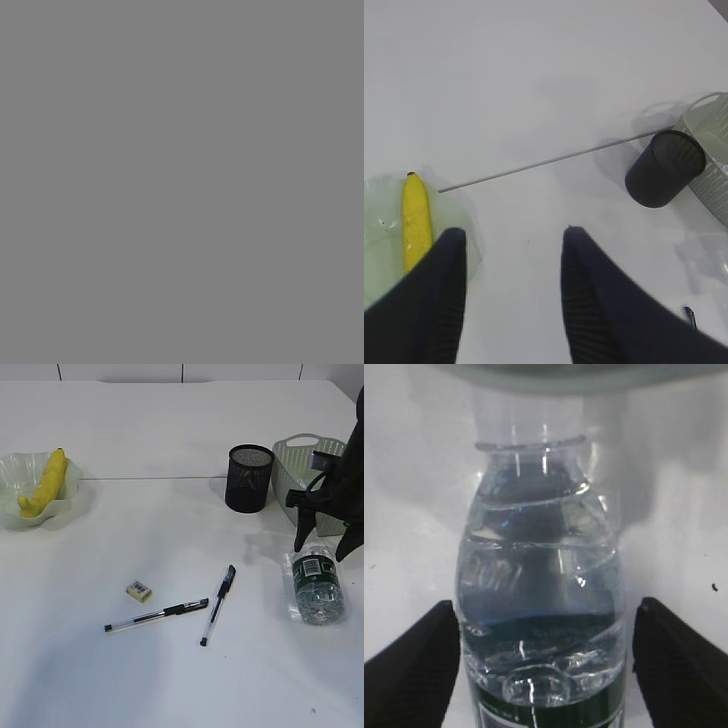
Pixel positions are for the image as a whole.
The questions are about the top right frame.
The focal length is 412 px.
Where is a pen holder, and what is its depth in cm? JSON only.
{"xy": [662, 181], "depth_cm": 60.2}
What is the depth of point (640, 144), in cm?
73.2
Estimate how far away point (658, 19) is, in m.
0.938
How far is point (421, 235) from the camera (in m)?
0.539
